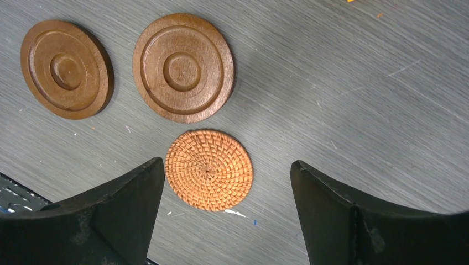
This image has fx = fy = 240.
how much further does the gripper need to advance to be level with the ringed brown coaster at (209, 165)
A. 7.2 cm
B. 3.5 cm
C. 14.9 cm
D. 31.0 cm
A. 7.2 cm
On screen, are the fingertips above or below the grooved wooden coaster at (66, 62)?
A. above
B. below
B. below
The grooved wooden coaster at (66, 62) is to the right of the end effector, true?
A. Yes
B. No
B. No
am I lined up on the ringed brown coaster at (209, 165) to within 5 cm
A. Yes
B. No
B. No
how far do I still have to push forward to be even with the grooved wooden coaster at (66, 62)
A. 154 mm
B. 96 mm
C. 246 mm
A. 154 mm
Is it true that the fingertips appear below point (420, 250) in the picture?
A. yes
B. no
B. no
